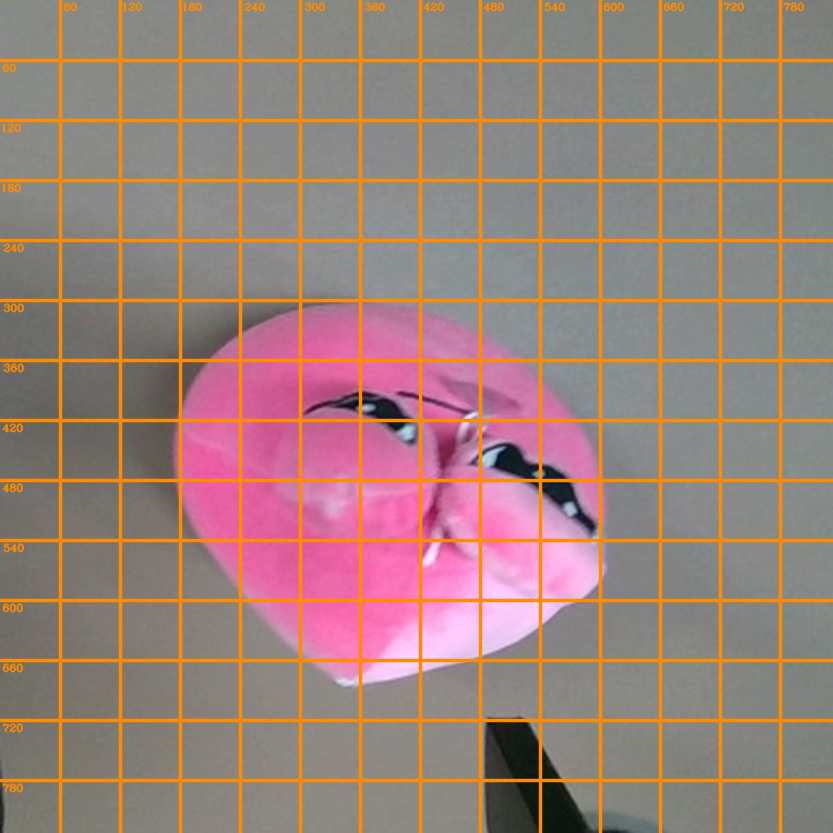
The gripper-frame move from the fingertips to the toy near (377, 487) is 34 mm to the right, 37 mm up and 76 mm forward.
